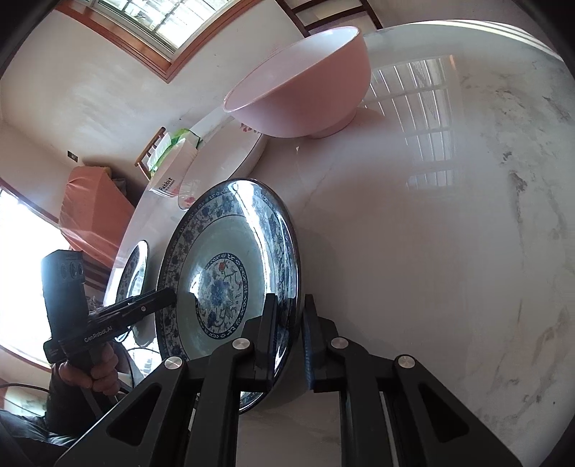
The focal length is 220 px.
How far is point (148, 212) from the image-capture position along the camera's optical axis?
20.51 inches

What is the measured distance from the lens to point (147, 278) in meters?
0.321

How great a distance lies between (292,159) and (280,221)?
0.359 ft

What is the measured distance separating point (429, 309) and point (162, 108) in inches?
67.24

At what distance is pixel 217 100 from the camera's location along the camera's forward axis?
1.090 metres

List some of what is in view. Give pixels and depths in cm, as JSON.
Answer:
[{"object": "blue-and-white floral plate", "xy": [219, 272], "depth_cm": 18.3}]

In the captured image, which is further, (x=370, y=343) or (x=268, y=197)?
(x=268, y=197)

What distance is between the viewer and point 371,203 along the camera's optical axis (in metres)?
0.141

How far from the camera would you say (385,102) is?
172 mm

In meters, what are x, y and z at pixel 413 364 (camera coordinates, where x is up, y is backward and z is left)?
(-0.043, -0.062, -0.046)

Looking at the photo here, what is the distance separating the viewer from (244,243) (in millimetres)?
172

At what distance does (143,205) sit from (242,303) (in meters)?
0.673

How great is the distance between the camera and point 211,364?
66mm

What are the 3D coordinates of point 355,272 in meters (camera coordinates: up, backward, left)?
(-0.017, -0.129, -0.042)

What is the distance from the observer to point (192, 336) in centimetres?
18.2

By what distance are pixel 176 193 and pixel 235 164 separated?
0.132 meters

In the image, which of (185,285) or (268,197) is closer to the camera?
(268,197)

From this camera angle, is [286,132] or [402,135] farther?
[286,132]
